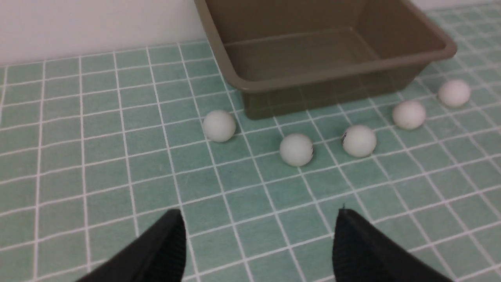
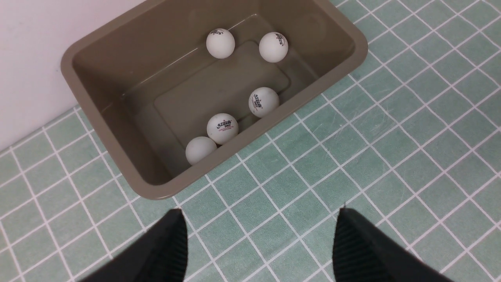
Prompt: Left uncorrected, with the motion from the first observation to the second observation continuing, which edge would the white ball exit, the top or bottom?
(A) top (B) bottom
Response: (A)

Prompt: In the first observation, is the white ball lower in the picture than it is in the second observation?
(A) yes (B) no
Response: (A)

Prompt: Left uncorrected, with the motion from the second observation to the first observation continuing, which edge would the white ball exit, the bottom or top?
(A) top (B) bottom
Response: (B)

